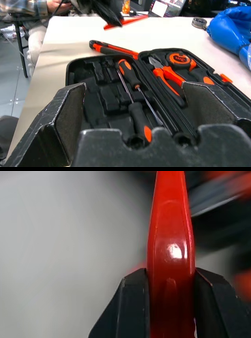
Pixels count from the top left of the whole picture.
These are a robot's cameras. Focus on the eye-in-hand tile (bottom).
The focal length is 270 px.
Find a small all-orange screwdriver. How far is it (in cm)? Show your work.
Pixel: (170, 303)
Edges: (147, 257), (194, 257)
Size in pixels = 194 − 147 = 47 px
True size ≈ 1.6 cm
Depth = focal length × true size ÷ size in pixels = 270 × 1.6 ÷ 47 = 9.2 cm
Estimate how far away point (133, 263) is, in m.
0.171
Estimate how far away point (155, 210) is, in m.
0.096
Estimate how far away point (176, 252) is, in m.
0.090
